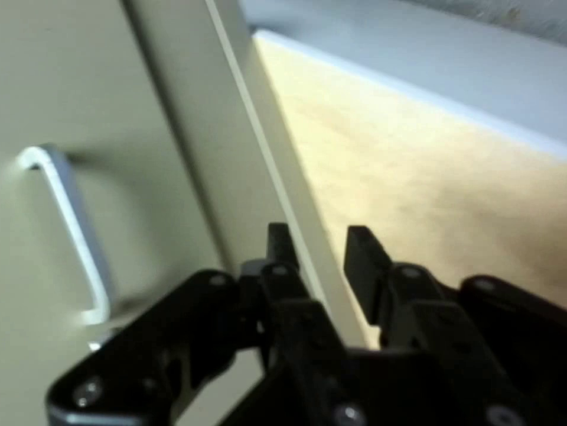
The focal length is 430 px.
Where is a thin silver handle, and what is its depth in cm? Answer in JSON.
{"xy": [42, 157], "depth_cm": 21.0}
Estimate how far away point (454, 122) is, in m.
0.294
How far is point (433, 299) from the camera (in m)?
0.113
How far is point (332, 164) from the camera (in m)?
0.369
